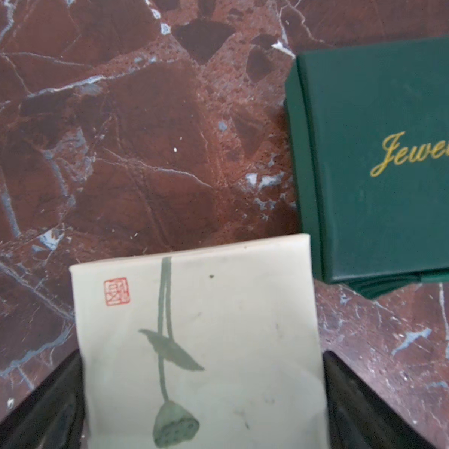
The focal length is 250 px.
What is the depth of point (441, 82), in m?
0.10
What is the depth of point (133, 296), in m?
0.09
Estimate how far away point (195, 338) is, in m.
0.09
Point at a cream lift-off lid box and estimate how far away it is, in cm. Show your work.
Position in the image: (197, 331)
Edge pixels: (83, 366), (318, 340)
Size in pixels = √((318 - 83)² + (366 - 340)²) = 236 px
True size ≈ 8.2 cm
Distance = focal length × true size / size in pixels = 250 × 8.2 / 236 = 8.7 cm
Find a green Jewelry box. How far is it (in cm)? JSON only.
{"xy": [419, 188], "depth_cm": 9.3}
